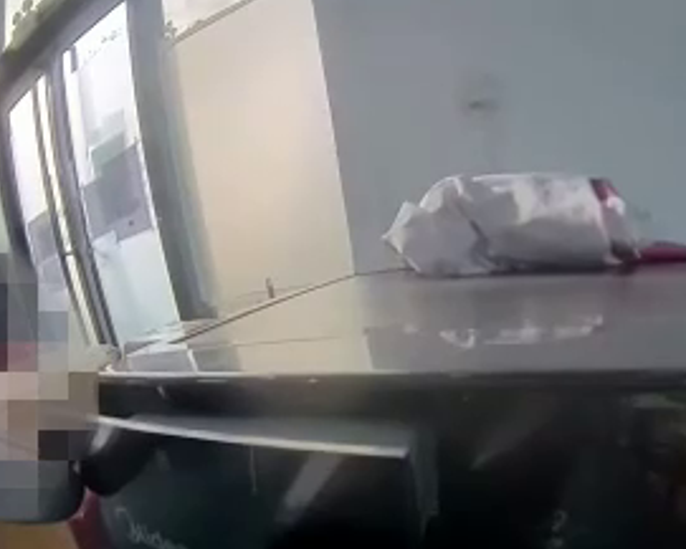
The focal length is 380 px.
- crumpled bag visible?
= yep
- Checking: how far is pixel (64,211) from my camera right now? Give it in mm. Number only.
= 2023
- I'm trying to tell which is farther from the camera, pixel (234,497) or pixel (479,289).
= pixel (479,289)
